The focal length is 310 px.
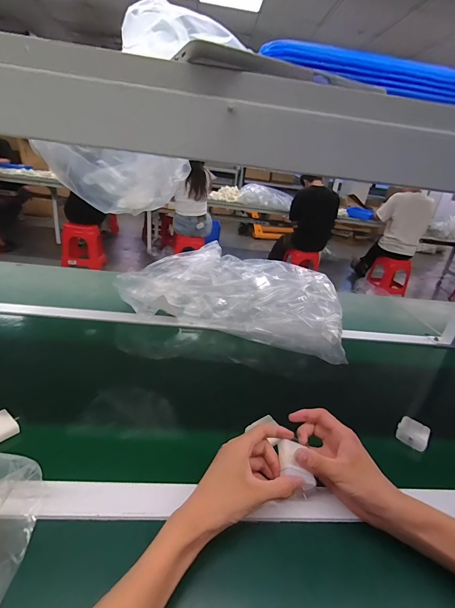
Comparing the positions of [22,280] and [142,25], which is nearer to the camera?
[142,25]

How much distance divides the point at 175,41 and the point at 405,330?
38.65 inches

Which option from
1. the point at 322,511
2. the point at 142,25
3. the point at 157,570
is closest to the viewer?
the point at 157,570

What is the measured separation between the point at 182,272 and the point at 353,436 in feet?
1.68

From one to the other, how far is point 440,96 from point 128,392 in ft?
2.98

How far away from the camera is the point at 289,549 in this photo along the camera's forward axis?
0.34 meters

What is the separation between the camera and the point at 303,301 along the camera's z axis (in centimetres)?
74.5

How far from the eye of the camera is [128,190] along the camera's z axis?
622 mm

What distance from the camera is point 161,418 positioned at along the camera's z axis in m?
0.93

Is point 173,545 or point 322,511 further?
point 322,511

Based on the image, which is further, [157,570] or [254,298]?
[254,298]

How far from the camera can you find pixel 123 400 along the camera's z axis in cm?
90.5

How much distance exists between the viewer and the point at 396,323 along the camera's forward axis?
3.314ft

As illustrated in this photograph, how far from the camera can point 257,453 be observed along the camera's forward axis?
378mm

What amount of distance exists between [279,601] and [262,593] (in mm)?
19

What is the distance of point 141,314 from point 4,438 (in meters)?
0.37

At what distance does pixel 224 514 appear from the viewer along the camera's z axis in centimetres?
30.4

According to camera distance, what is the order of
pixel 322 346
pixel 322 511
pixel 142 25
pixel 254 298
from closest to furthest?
1. pixel 142 25
2. pixel 322 511
3. pixel 322 346
4. pixel 254 298

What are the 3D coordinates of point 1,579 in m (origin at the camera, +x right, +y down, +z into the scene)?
(-0.204, 0.248, 0.273)

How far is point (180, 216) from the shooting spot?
2.71 metres

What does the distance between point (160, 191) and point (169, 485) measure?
1.736ft

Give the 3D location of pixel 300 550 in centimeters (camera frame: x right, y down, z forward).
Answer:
(8.1, 27.5, 33.9)

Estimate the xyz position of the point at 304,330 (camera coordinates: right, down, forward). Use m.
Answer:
(0.171, 0.059, 0.687)
